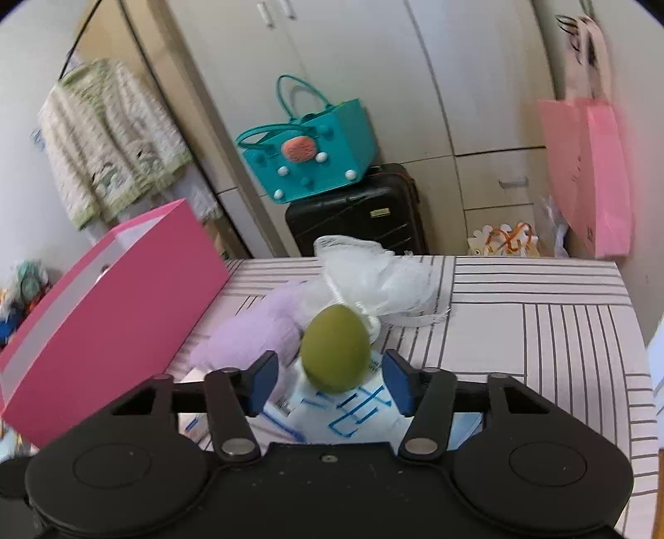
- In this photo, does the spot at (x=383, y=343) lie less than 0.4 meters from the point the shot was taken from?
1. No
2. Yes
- 2. Yes
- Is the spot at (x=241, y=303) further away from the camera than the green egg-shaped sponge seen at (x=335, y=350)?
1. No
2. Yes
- 2. Yes
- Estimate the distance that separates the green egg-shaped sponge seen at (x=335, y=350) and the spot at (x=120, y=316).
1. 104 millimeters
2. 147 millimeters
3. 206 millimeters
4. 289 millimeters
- 3. 206 millimeters
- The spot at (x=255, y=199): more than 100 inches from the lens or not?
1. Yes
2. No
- 2. No
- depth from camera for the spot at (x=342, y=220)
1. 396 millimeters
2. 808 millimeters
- 2. 808 millimeters
